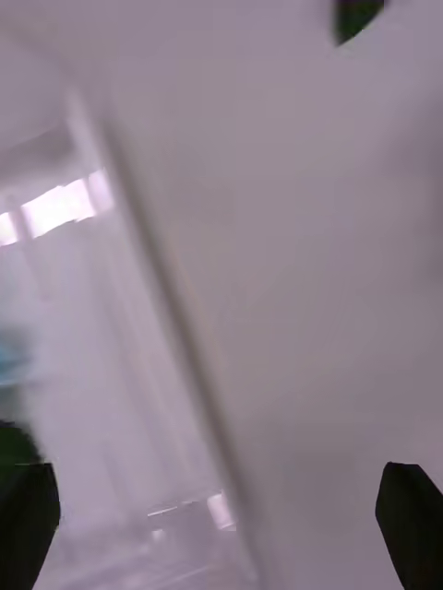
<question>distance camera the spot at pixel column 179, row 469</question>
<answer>26.0 centimetres</answer>
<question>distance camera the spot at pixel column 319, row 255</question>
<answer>26.3 centimetres</answer>
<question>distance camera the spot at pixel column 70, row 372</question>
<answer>25.6 centimetres</answer>
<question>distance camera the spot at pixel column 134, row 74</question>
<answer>25.5 centimetres</answer>
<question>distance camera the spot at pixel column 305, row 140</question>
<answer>26.1 centimetres</answer>
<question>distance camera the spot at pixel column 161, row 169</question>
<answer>25.7 centimetres</answer>
